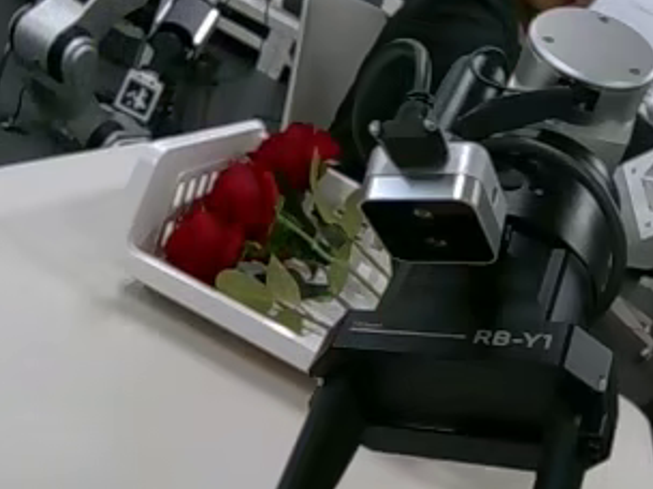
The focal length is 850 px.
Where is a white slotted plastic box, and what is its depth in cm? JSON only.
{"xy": [162, 181], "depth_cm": 72.0}
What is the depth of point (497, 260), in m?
0.335
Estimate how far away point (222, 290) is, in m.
0.726
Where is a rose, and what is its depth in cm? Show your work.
Position in the image: (291, 157)
Edges: (275, 133), (310, 168)
Apparent span = sqrt((310 - 275)**2 + (168 - 133)**2) = 49 px
True span ~ 5.2 cm
Distance from the camera = focal length * true span / apparent span = 850 * 5.2 / 49 = 90.2 cm
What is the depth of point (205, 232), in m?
0.736
